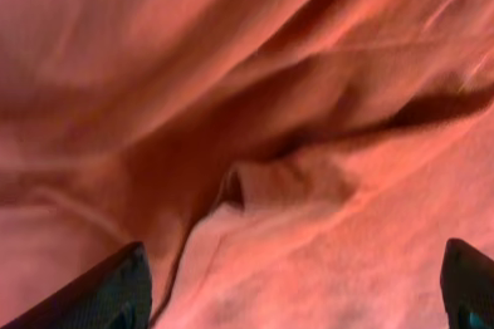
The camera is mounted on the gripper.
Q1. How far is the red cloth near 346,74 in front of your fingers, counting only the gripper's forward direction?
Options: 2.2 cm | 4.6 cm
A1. 4.6 cm

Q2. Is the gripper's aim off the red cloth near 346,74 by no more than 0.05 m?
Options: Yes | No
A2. Yes

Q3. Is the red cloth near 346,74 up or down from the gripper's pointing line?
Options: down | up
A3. up

